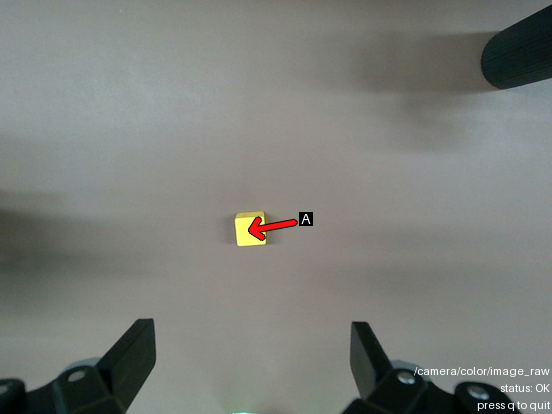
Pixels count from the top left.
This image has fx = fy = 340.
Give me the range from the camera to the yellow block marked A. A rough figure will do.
56 centimeters
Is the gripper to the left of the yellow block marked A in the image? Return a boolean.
false
